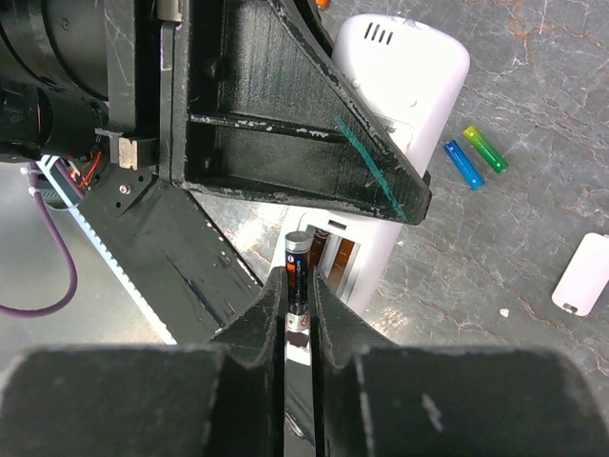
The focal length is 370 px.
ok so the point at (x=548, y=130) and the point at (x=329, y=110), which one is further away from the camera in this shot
The point at (x=548, y=130) is deeper.

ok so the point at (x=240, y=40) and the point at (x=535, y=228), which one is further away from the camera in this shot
The point at (x=535, y=228) is deeper.

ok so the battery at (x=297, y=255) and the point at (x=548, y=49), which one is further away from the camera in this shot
The point at (x=548, y=49) is deeper.

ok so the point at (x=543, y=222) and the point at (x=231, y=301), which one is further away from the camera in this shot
The point at (x=231, y=301) is deeper.

